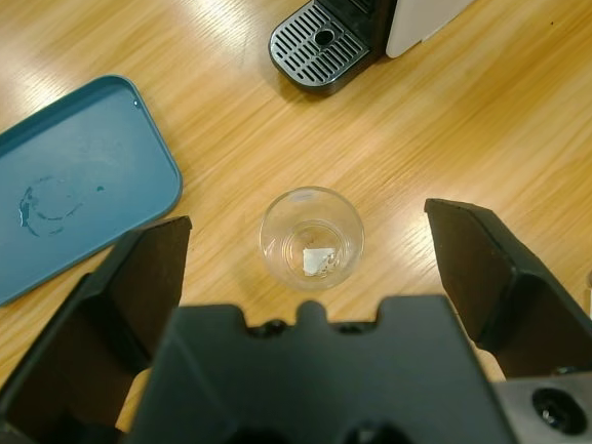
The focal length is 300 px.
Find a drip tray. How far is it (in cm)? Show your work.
Pixel: (315, 49)
Edge pixels: (285, 21), (347, 81)
Apparent size = √((347 - 285)² + (81 - 21)²) = 86 px
Actual size ≈ 8.5 cm
Distance = focal length × actual size / apparent size = 300 × 8.5 / 86 = 29.7 cm
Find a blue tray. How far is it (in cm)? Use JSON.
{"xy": [84, 171], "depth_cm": 30.8}
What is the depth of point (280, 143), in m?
0.305
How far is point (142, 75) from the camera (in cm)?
32.8
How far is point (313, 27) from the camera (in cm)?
29.6
